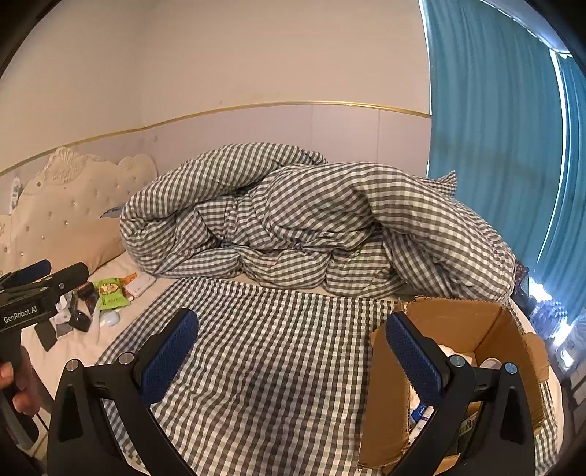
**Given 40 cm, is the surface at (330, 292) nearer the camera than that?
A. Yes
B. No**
B

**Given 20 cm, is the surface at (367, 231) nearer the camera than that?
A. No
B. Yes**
A

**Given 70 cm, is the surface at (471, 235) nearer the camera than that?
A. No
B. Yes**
B

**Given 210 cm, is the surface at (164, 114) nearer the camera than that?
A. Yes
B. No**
A

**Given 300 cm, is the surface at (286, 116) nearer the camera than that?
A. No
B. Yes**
B

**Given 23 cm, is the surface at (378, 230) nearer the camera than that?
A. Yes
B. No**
B

